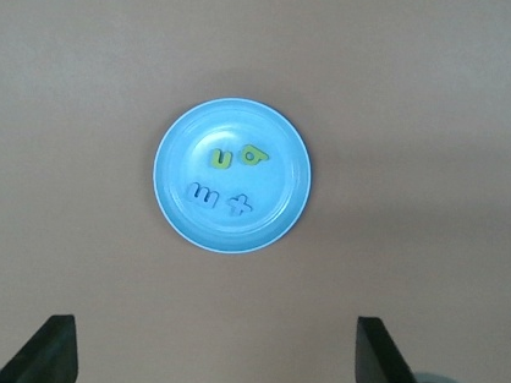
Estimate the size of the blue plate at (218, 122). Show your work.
Physical span ≈ 20.1 cm
Edge pixels: (176, 230), (287, 120)
Span in pixels = √((287 - 176)² + (230 - 120)²) = 156 px
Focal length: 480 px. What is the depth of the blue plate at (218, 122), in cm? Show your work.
Distance from the camera = focal length × physical span / span in pixels = 480 × 20.1 / 156 = 61.8 cm
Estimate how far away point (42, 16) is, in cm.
60.1
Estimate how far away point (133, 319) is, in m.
0.65
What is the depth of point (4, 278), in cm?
64.3
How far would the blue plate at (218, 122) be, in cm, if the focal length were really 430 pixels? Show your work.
Distance from the camera = focal length × physical span / span in pixels = 430 × 20.1 / 156 = 55.4 cm
